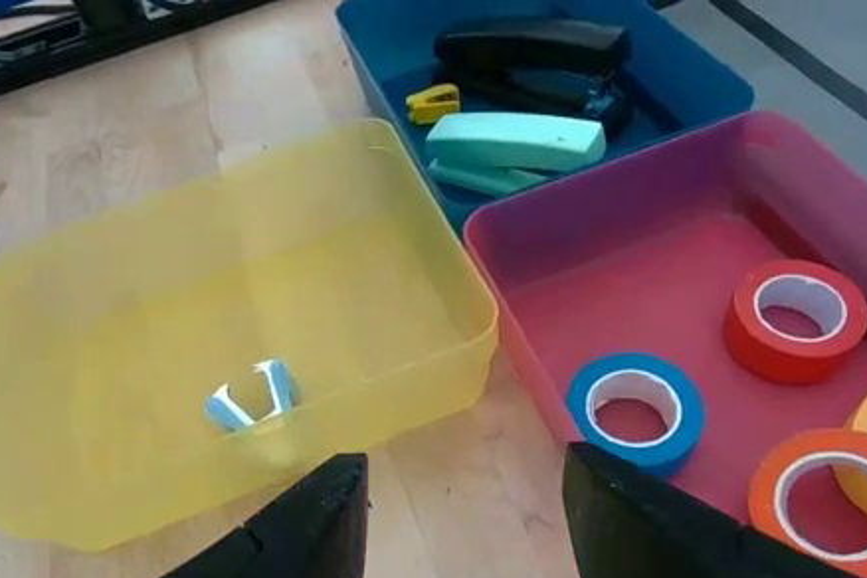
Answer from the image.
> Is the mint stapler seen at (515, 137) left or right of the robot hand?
I'd say right.
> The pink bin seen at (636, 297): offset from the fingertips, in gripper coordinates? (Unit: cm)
In the end effector's frame, the offset from the fingertips to the pink bin seen at (636, 297) is 12.2 cm to the right, 3.8 cm down and 25.8 cm forward.
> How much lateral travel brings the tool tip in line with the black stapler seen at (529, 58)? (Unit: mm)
Roughly 75 mm to the right.
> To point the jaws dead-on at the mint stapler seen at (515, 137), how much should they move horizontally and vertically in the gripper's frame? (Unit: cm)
Move 5.7 cm to the right and 4.7 cm up.
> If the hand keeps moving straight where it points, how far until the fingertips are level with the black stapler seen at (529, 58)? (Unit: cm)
38.5 cm or so.
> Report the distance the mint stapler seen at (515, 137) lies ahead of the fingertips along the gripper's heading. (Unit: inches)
Approximately 12.2 in.
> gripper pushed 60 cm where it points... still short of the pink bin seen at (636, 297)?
no
